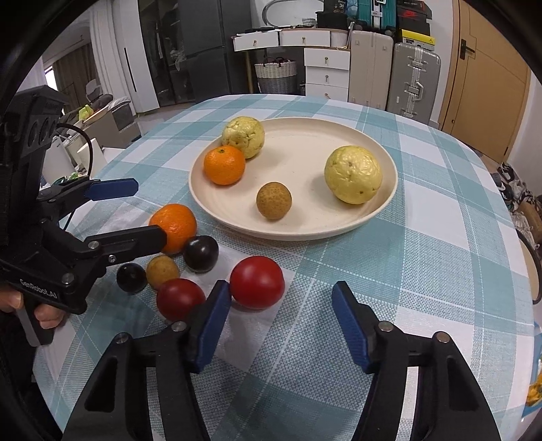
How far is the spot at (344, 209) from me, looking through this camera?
17.6 cm
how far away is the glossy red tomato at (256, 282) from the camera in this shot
11.1 cm
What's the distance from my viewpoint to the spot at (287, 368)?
10.4 cm
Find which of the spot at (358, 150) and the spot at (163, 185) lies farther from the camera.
The spot at (163, 185)
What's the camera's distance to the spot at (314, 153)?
23.2 cm
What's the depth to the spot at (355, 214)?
17.0 cm
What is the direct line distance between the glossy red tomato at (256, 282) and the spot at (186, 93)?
280.3 cm
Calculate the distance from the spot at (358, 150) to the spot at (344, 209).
5.3 cm
